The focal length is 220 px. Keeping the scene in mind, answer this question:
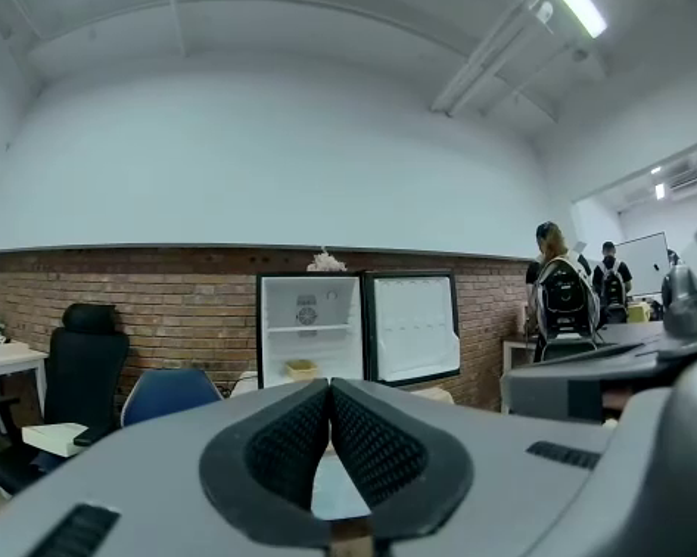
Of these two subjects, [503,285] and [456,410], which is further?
[503,285]

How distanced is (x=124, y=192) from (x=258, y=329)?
3.872 feet

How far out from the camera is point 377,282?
887 mm

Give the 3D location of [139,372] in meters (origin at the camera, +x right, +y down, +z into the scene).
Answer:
(-1.171, 0.558, 0.906)

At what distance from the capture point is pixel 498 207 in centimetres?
181.9

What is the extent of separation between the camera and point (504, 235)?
1.793 m

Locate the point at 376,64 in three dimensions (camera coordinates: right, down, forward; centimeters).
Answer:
(30.4, -193.8, 153.1)

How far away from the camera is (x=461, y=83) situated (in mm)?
1365

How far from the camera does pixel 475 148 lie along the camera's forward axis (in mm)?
1849

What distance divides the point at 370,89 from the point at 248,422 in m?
2.231

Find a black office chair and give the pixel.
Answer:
(89, 373)

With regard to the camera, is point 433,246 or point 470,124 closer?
point 433,246

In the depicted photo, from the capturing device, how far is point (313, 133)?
130.2 cm

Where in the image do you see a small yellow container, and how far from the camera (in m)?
(302, 370), 0.899 m

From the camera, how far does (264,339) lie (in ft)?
2.592

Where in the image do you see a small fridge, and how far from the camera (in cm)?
[308,326], 103.9 cm

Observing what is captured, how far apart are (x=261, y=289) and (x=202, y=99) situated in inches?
57.94

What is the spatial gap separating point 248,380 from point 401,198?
4.698ft

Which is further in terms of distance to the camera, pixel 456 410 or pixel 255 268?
pixel 255 268

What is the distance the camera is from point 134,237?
2.880 ft
